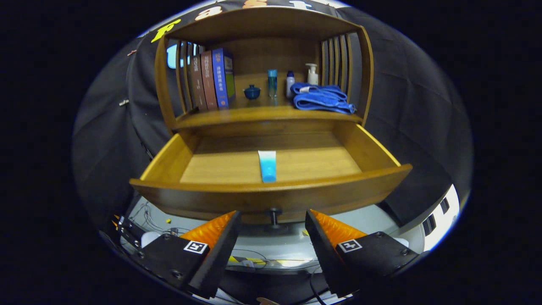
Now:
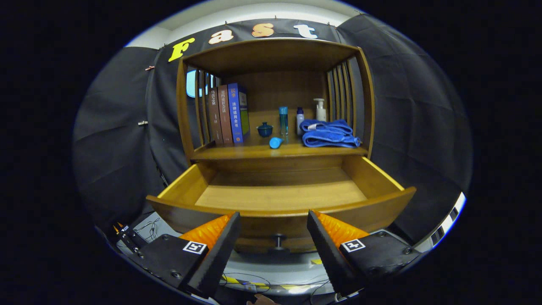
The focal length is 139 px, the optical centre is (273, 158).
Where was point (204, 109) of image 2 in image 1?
[186, 78]
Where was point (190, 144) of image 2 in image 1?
[171, 113]
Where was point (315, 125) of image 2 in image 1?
[307, 88]
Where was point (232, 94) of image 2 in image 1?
[217, 58]
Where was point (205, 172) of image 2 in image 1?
[188, 141]
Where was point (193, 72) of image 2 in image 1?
[174, 45]
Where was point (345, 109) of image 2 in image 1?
[339, 75]
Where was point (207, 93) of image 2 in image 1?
[189, 63]
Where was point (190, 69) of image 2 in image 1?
[171, 42]
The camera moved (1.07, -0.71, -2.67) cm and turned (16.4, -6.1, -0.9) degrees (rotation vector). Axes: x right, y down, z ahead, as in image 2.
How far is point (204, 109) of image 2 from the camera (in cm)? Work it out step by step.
Match in image 1: (186, 78)
Lens distortion: too large to triangulate
Estimated depth ≈ 46.1 cm
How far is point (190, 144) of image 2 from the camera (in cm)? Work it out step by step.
Match in image 1: (171, 113)
Lens distortion: too large to triangulate
Estimated depth ≈ 37.7 cm
